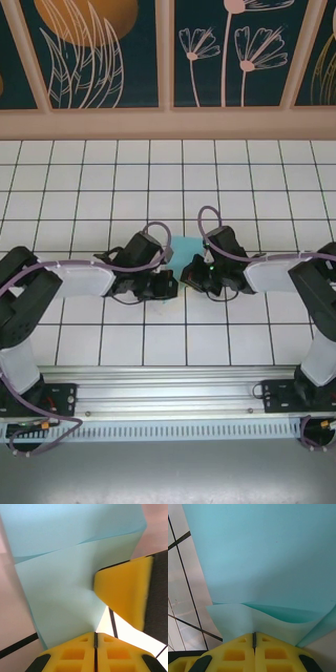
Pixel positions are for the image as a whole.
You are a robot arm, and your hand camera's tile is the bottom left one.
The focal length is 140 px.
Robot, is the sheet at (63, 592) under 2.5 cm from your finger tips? No.
